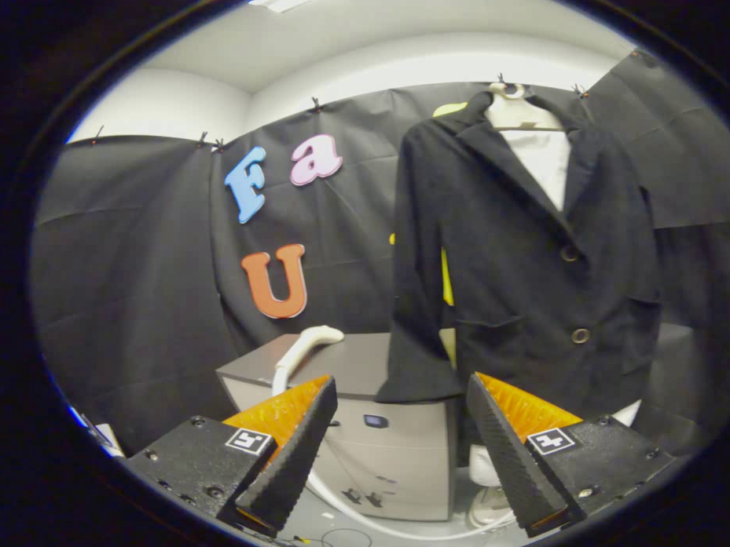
**Question:** Any idea how far the point at (603, 202) is from the point at (577, 368) in cm?
**Answer:** 28.1

**Question:** Report the depth difference of the point at (497, 125) with respect to the point at (603, 202). Measure in cm.
**Answer:** 7.7

**Question:** Let me know the depth of the point at (486, 124). Measure in cm.
**Answer:** 28.9

**Question:** Figure out whether the point at (429, 191) or the point at (493, 274) is nearer the camera.
**Answer:** point at (493, 274)

**Question:** What's the depth to the point at (274, 294) in cm?
**Answer:** 95.1

**Question:** How far away from the viewer does the point at (577, 368) sit in cm?
**Answer:** 22.7

